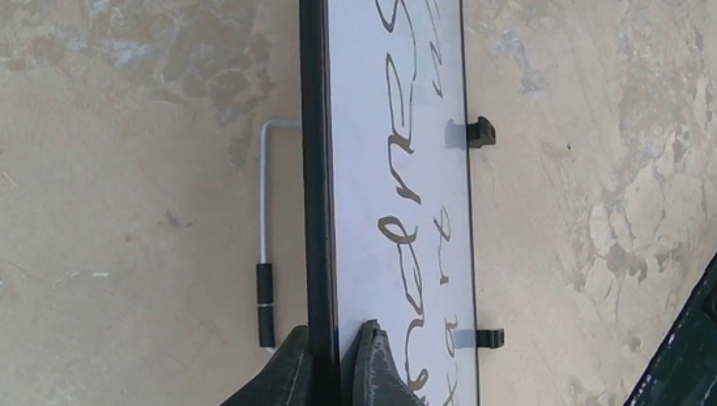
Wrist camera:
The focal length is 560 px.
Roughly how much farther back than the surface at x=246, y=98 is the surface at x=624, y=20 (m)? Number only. 0.130
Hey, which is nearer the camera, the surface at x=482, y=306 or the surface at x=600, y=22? surface at x=482, y=306
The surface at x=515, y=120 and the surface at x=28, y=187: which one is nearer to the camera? surface at x=28, y=187
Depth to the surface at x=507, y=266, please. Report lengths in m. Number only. 0.436
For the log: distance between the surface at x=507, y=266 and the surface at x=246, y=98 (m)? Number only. 0.232
